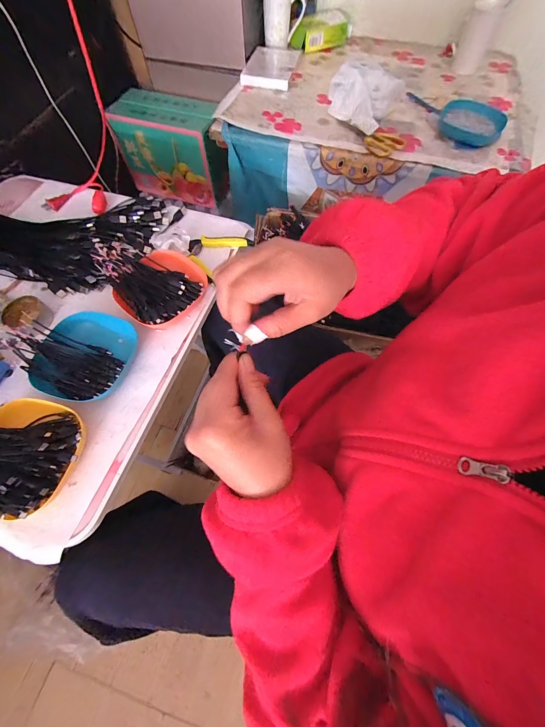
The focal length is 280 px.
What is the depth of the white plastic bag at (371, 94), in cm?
66.6
